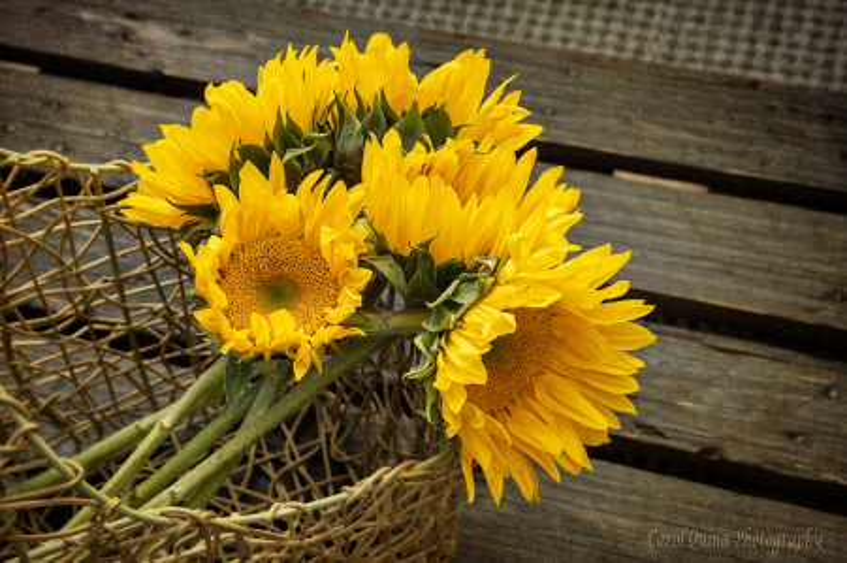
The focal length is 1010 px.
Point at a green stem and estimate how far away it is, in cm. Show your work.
Position in the image: (273, 418)
Edge pixels: (143, 507), (396, 334)
Span in pixels = sqrt((396 - 143)**2 + (507 - 334)**2) = 306 px
Real span ~ 15.2 cm
Distance from the camera = focal length * real span / span in pixels = 1010 * 15.2 / 306 = 50.2 cm
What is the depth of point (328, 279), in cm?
47.5
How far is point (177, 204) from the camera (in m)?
0.49
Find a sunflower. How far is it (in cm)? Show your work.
Position in the image: (541, 366)
Edge pixels: (471, 499), (601, 247)
Span in pixels = sqrt((601 - 471)**2 + (499 - 247)**2) = 284 px
Real span ~ 13.5 cm
Distance from the camera = focal length * real span / span in pixels = 1010 * 13.5 / 284 = 48.0 cm
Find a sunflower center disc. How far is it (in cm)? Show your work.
Position in the image: (279, 283)
Edge pixels: (221, 279), (337, 290)
Span in pixels = sqrt((337 - 221)**2 + (290 - 279)**2) = 117 px
Real span ~ 5.5 cm
Distance from the camera = focal length * real span / span in pixels = 1010 * 5.5 / 117 = 47.5 cm
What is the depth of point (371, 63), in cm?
49.4
